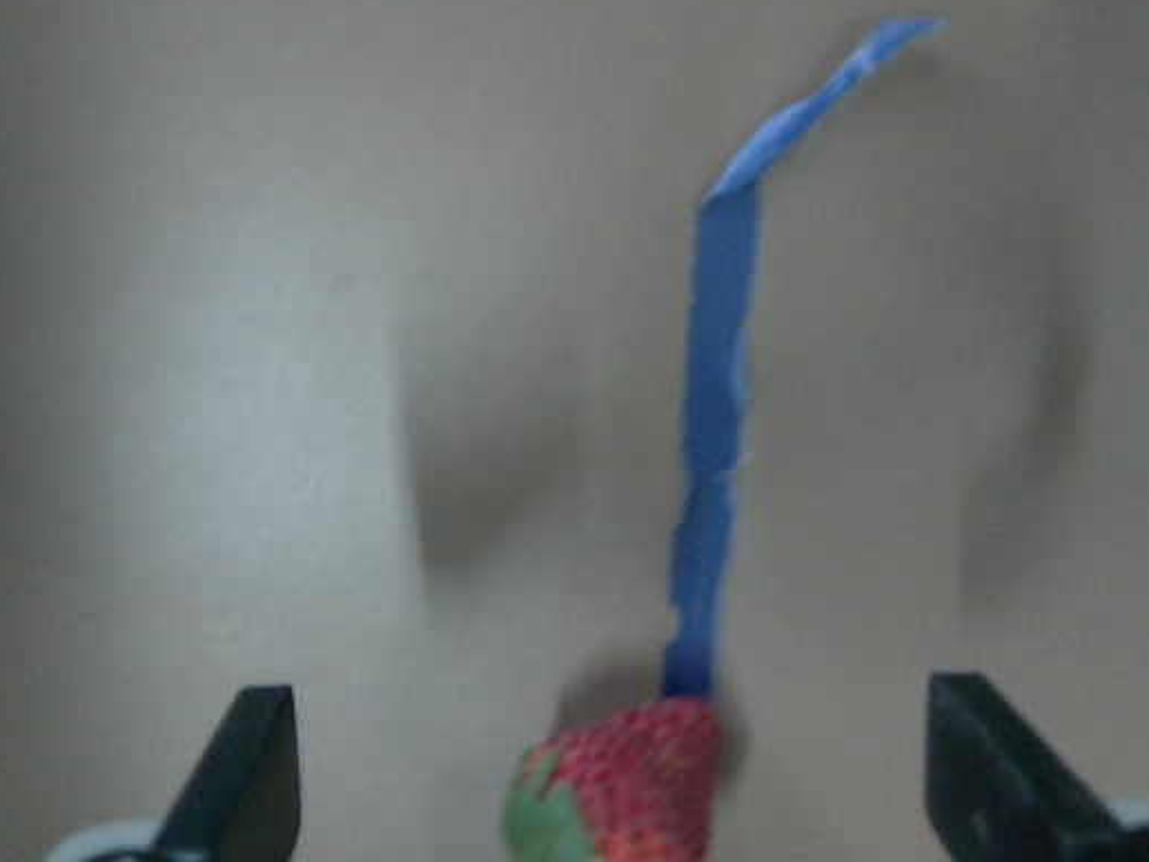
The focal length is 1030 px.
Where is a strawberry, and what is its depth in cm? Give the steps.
Position in the image: (615, 789)
Endpoints: (515, 779), (715, 779)
Span in pixels = 715 - 515 = 200 px
Actual span ≈ 3.3 cm
Depth = focal length * actual span / span in pixels = 1030 * 3.3 / 200 = 17.0 cm
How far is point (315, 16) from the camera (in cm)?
16.0
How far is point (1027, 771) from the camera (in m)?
0.118
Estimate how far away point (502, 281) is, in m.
0.167
